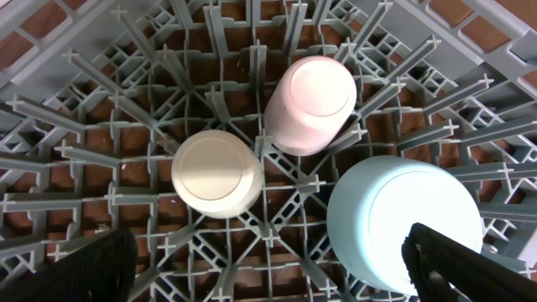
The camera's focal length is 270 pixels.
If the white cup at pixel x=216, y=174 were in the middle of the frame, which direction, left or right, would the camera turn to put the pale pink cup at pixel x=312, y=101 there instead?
right
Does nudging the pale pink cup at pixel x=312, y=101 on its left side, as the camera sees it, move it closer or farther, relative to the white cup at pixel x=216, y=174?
farther
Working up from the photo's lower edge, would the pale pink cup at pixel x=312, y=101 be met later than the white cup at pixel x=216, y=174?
yes
